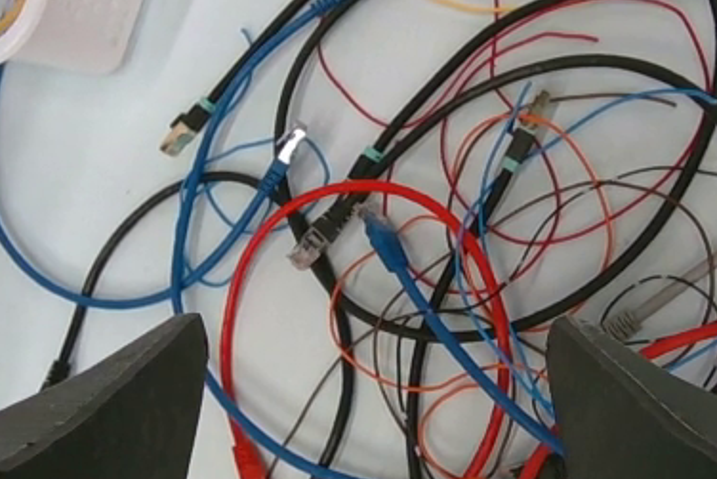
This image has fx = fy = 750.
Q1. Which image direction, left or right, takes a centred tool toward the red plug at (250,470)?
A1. Left

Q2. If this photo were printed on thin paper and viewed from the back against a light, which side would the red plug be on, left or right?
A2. Right

